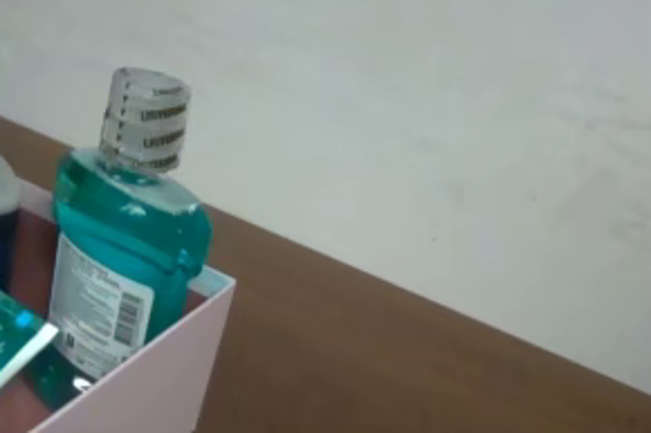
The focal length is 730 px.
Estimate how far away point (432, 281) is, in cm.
63.7
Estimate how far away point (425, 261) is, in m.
0.63
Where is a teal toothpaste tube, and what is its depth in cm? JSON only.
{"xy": [10, 333], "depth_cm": 32.8}
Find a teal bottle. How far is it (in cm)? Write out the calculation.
Pixel: (133, 243)
Edges: (62, 233), (204, 253)
Size in the image = √((204 - 62)² + (253 - 233)²) = 143 px
Actual size ≈ 6.4 cm
Depth = focal length × actual size / size in the image = 730 × 6.4 / 143 = 32.7 cm
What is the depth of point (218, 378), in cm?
44.4
